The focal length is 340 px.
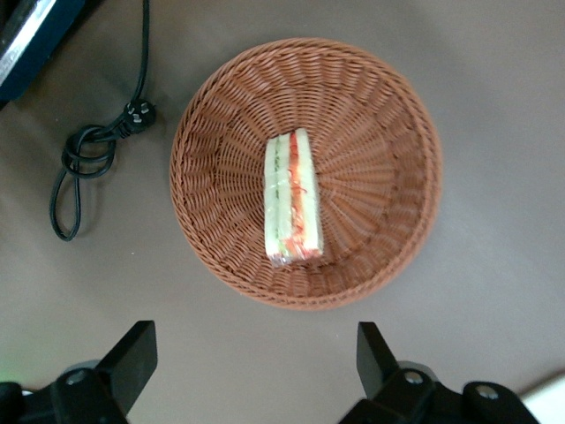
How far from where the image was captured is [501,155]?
39.2cm

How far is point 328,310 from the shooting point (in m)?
0.45

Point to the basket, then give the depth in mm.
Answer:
[388,114], 371 mm

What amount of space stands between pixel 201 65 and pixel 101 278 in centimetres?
32.2

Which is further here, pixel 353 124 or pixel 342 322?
pixel 342 322

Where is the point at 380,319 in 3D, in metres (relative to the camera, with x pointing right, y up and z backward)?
(0.126, -0.135, -0.448)

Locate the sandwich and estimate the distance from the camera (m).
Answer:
[295, 195], 0.335 m

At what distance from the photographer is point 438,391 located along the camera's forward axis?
0.334 feet

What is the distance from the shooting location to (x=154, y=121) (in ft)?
1.37

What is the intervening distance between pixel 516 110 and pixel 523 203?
4.21 inches

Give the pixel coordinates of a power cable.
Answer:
(89, 149)

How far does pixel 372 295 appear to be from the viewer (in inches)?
17.43

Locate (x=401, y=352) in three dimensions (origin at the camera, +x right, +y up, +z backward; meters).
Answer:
(0.155, -0.181, -0.454)

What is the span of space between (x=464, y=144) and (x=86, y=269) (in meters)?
0.52

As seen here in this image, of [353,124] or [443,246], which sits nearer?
[353,124]

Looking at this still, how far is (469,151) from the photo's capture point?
39.4 cm

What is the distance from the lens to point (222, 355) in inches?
19.11

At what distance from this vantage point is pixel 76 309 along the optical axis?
19.58 inches

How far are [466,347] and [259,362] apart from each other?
0.28 meters

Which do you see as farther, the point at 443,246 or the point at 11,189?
the point at 11,189
